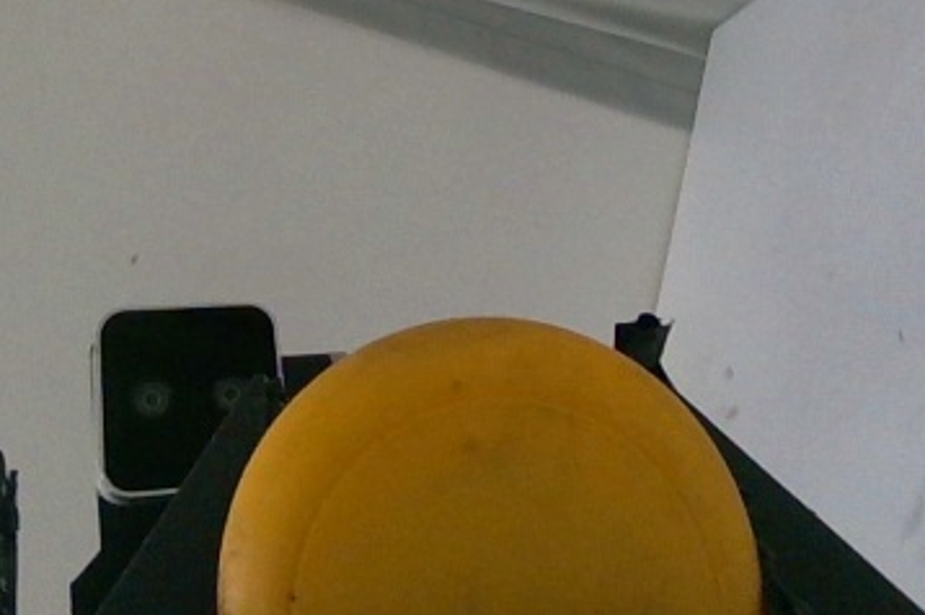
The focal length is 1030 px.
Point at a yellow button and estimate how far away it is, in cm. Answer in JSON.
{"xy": [489, 549], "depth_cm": 6.7}
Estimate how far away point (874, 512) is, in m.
0.51
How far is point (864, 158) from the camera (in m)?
0.61
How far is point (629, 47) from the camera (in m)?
0.92
